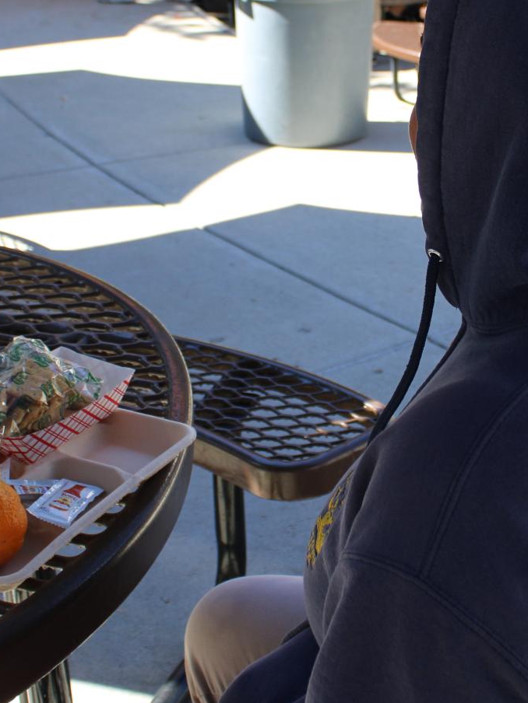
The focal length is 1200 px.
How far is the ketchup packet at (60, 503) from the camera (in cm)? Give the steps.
Edge pixels: (43, 481), (90, 504)
True size ≈ 6.5 cm
Size in pixels = sqrt((90 - 43)^2 + (504 - 481)^2) = 52 px
Distance = focal length * true size / size in pixels = 1200 * 6.5 / 52 = 150.0 cm
